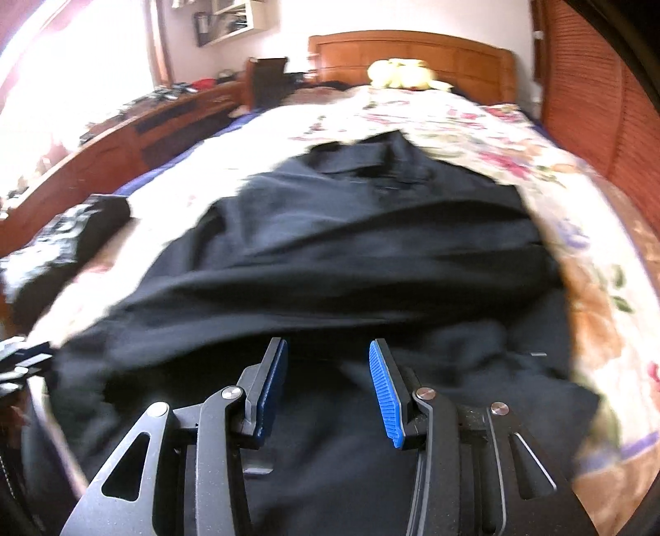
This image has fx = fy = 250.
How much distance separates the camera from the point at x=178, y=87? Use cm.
Somewhere near 121.5cm.
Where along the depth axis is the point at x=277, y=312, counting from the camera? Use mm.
Roughly 174mm from the viewpoint.
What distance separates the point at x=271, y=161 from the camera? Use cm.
It's 53.1cm away.
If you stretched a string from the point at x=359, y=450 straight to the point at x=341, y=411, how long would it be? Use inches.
Around 1.2in.
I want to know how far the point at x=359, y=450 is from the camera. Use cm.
The depth is 12.4cm.
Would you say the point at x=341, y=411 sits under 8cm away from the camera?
no
